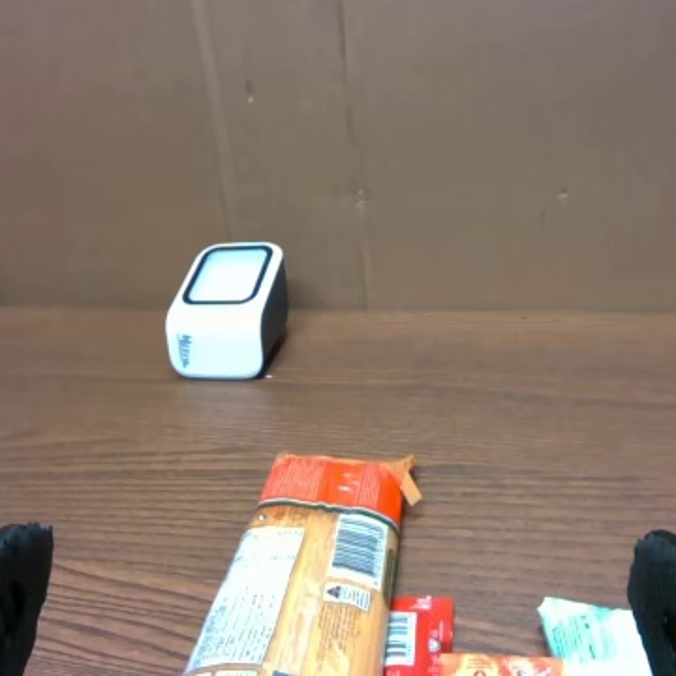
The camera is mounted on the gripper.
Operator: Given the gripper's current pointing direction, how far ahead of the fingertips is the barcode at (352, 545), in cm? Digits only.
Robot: 16.6
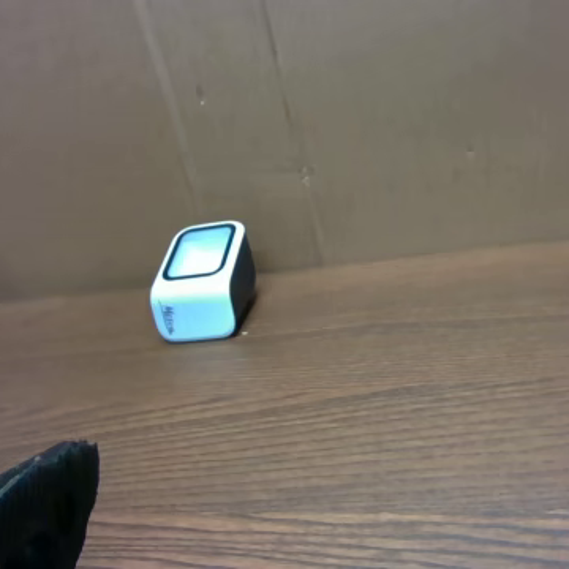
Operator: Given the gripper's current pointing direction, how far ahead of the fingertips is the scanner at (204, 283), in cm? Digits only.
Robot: 39.8
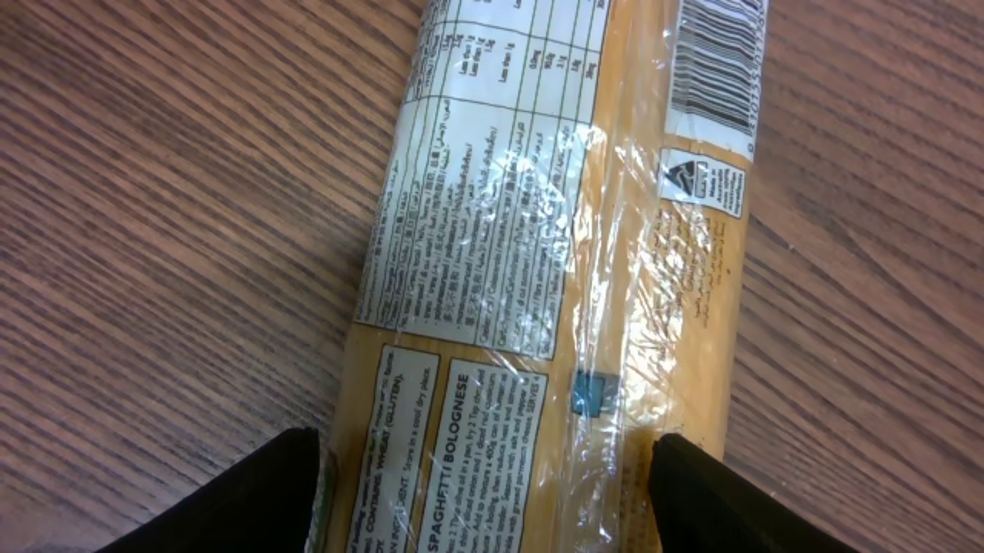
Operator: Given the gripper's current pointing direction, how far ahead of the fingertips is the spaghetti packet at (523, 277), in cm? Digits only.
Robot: 1.4
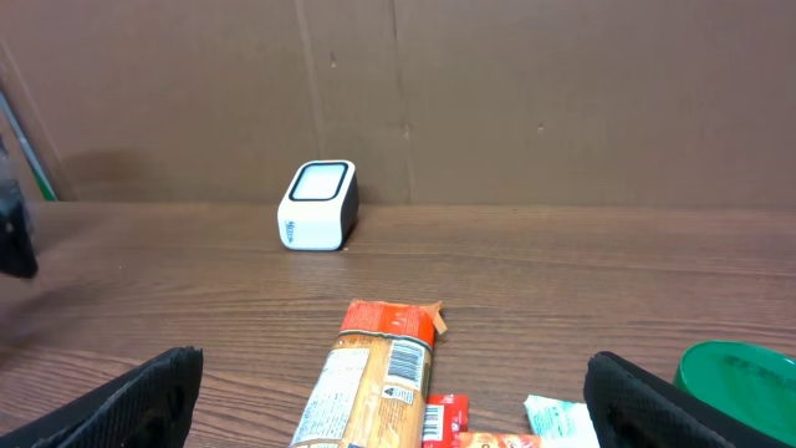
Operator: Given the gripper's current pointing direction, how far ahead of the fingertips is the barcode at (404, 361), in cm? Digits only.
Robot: 16.5
